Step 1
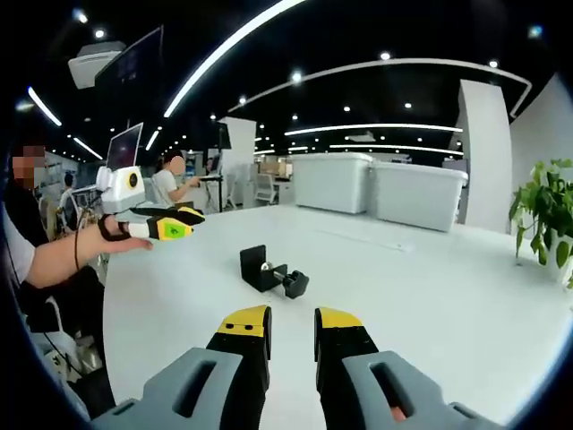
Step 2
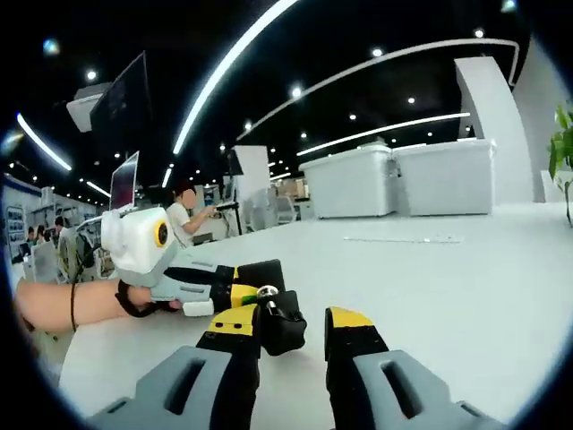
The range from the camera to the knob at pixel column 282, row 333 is 10.0 cm.
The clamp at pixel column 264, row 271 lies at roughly 19.7 cm from the camera.
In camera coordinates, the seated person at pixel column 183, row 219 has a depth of 138.4 cm.
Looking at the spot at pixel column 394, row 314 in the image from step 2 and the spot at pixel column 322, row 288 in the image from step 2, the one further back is the spot at pixel column 322, row 288 in the image from step 2.
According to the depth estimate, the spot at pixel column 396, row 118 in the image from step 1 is 410.1 cm from the camera.
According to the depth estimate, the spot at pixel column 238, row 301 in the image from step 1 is 23.2 cm from the camera.
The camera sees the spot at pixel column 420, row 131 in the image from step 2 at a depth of 418.2 cm.
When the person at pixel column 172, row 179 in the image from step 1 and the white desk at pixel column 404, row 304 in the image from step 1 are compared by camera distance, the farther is the person.
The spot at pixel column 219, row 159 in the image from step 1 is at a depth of 181.1 cm.
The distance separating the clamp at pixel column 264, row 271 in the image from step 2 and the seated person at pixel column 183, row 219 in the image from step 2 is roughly 148.8 cm.
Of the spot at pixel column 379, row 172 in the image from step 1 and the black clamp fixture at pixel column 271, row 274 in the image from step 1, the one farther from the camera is the spot at pixel column 379, row 172 in the image from step 1.
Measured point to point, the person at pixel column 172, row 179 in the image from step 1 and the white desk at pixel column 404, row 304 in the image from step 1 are 178.7 cm apart.
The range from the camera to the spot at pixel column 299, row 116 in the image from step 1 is 485.0 cm.
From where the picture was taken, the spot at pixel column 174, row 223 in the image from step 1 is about 20.8 cm away.
